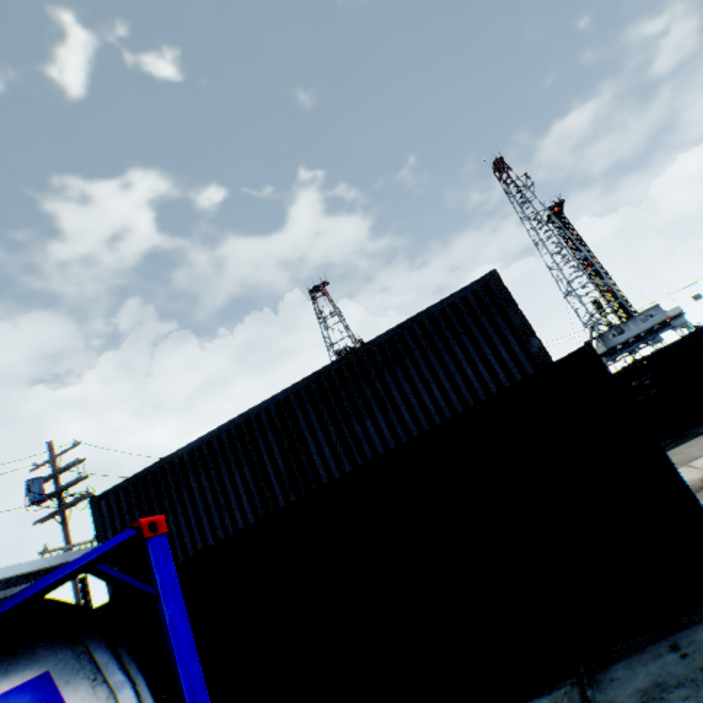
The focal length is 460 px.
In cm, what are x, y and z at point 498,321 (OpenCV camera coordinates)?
(346, -72, 1045)

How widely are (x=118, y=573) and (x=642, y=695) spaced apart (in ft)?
14.7

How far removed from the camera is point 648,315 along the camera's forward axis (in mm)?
45008

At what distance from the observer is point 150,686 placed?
320 centimetres

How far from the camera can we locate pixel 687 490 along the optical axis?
5217 mm

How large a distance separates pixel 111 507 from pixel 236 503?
147 inches

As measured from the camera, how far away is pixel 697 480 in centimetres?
957

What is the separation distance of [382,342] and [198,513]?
20.6ft

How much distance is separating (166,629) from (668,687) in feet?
13.7

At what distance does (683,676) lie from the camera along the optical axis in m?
4.09

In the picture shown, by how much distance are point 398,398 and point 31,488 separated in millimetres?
14253

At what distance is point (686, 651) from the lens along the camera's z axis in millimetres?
4390

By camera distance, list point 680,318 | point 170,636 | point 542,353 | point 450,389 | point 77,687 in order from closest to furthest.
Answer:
point 77,687 < point 170,636 < point 542,353 < point 450,389 < point 680,318

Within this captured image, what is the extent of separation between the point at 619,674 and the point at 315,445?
777cm

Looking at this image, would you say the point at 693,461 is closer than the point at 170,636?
No

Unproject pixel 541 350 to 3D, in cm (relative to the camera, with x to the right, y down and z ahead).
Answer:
(424, -5, 997)

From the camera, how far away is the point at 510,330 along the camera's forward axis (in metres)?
10.3

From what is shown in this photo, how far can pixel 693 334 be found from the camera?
1704 cm

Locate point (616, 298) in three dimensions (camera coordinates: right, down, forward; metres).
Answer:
(31.17, -6.29, 51.35)

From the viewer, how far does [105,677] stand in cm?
303

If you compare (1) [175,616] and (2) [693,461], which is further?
(2) [693,461]

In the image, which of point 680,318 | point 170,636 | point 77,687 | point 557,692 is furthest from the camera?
point 680,318

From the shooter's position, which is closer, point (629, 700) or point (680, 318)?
point (629, 700)
